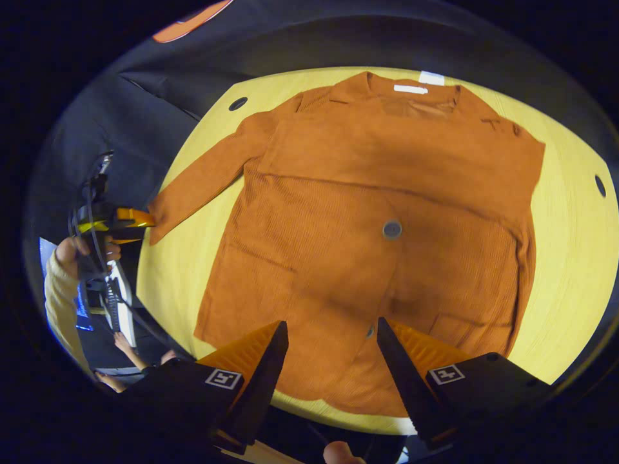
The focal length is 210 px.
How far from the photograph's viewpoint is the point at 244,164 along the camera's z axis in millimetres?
308

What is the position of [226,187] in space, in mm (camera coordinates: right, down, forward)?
(-145, -86, 331)

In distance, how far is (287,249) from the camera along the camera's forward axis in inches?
10.15

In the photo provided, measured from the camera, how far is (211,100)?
536 mm

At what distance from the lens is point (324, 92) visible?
29.4cm

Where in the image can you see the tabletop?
(600,185)

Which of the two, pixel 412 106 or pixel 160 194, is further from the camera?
pixel 160 194

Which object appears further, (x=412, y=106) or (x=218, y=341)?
(x=218, y=341)

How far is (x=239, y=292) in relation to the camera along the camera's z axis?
0.275 meters

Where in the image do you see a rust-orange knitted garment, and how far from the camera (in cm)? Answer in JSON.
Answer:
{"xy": [368, 212], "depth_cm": 22.4}

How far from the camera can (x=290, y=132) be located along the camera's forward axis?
28.9 centimetres

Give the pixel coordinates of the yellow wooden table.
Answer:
(568,245)

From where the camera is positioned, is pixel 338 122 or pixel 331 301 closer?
pixel 331 301

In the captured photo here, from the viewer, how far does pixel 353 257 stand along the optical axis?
0.716 feet

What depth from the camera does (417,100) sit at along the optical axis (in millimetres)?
234

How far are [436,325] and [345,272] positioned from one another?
0.126 m

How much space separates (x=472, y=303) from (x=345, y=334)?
0.152 m

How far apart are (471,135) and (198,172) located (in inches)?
18.92

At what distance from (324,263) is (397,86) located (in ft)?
1.167

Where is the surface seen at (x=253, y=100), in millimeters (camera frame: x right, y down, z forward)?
(-142, -352, 382)
